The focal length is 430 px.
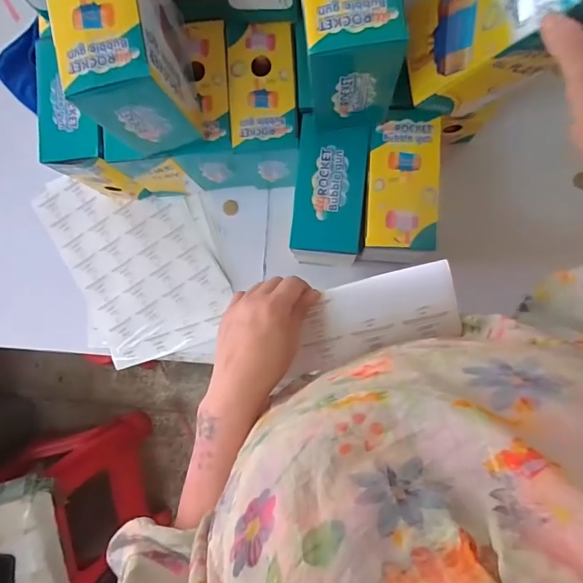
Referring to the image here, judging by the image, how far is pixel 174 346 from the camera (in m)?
0.689

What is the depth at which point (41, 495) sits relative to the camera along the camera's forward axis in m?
0.937

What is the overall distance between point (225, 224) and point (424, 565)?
568mm

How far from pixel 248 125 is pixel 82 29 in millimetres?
197

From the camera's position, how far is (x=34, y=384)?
1489 millimetres

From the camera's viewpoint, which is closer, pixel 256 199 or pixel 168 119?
pixel 168 119

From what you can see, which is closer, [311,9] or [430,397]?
[430,397]

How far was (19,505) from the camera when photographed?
0.925m

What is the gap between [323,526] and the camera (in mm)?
205

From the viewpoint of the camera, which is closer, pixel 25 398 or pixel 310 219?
pixel 310 219

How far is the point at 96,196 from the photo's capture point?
706mm

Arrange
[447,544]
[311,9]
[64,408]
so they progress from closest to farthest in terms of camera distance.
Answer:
[447,544]
[311,9]
[64,408]

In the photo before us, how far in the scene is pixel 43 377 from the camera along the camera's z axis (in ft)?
4.916

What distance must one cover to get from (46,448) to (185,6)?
1.145 metres

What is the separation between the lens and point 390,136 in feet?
1.638

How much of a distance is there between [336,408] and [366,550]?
80 millimetres

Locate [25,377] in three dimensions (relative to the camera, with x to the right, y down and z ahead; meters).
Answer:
(-0.927, 0.298, 1.498)

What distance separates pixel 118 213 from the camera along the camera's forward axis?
0.694 m

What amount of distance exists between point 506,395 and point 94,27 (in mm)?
423

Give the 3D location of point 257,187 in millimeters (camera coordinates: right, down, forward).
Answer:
(-53, -161, 668)

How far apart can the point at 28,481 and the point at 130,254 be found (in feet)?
2.055

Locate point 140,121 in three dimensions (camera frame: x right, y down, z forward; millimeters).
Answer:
(-153, -172, 438)

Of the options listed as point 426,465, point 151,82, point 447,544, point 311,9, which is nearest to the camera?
point 447,544
